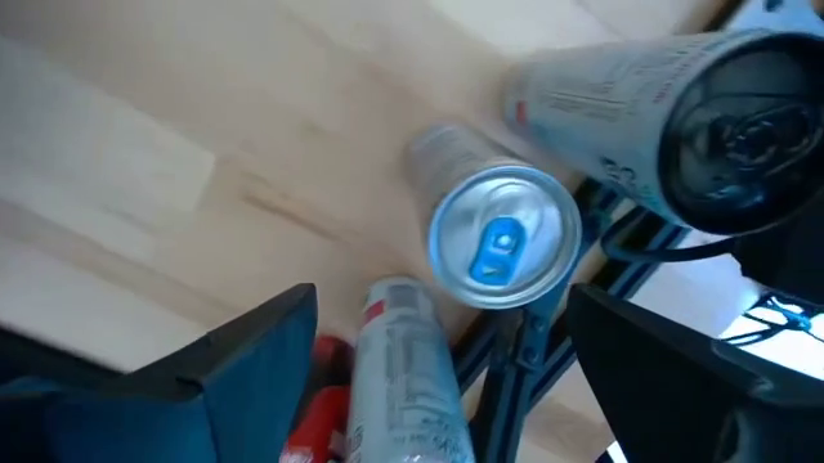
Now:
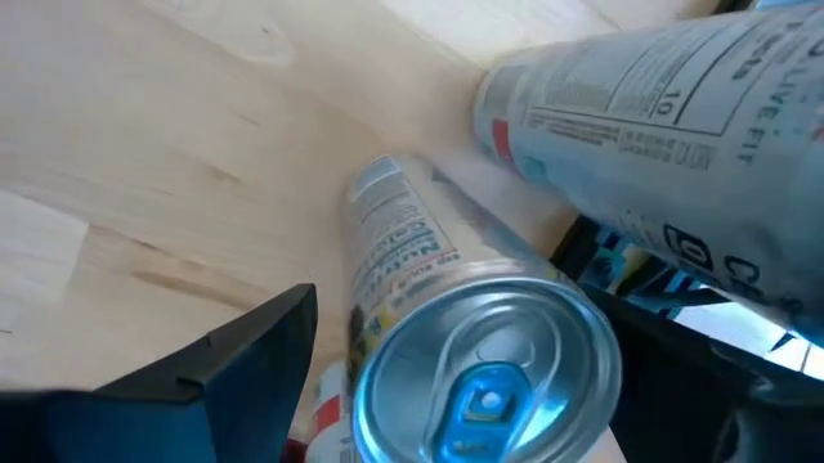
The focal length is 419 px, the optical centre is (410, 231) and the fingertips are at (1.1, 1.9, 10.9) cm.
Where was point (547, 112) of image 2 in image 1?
[549, 94]
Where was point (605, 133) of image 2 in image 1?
[582, 105]
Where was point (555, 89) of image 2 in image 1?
[553, 79]
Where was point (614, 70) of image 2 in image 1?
[587, 68]
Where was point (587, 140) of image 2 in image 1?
[568, 110]
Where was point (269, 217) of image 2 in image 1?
[349, 165]
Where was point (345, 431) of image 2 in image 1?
[393, 320]
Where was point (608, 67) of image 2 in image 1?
[584, 66]
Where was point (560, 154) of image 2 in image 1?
[553, 120]
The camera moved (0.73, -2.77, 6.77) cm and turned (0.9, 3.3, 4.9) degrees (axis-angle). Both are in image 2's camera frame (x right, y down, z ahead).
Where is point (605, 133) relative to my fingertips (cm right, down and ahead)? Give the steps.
Match in image 1: (582, 105)
Lens distortion: small
Corrected for the turn = (582, 105) rotated by (-0.9, -3.3, -4.9) degrees = (543, 102)
Parallax in x = 543 - 605 = -62 px
Pixels from centre = 543 - 410 = 133 px
Depth = (focal length * move right - pixels from centre * move ahead) / parallax = (419 * 0.73 - 133 * 6.77) / (-62) = (305.87 - 900.41) / (-62) = -594.54 / (-62) = 9.6 cm
Right of the camera = (x - centre x) * depth / focal length = (605 - 410) * 9.6 / 419 = 4.5 cm
Down from the camera = (y - centre y) * depth / focal length = (133 - 231) * 9.6 / 419 = -2.2 cm
Offset = (right, down, depth) - fingertips = (4.5, -2.2, 9.6) - (1.1, 1.9, 10.9) = (3.4, -4.1, -1.3) cm
Would closing now pinch that exact spot? no
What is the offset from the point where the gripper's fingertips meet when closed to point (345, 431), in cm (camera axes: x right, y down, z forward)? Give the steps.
Match in image 1: (393, 320)
Lens distortion: small
Corrected for the turn = (393, 320) rotated by (-0.9, -3.3, -4.9) degrees = (377, 329)
Parallax in y = 329 - 431 = -102 px
Pixels from centre = 329 - 231 = 98 px
Depth = (focal length * move down - pixels from centre * move ahead) / parallax = (419 * (-2.77) - 98 * 6.77) / (-102) = (-1160.63 - 663.46) / (-102) = -1824.09 / (-102) = 17.9 cm
Right of the camera = (x - centre x) * depth / focal length = (345 - 410) * 17.9 / 419 = -2.8 cm
Down from the camera = (y - centre y) * depth / focal length = (431 - 231) * 17.9 / 419 = 8.5 cm
Offset = (right, down, depth) - fingertips = (-2.8, 8.5, 17.9) - (1.1, 1.9, 10.9) = (-3.9, 6.6, 7.0) cm
Would closing now pinch that exact spot? no
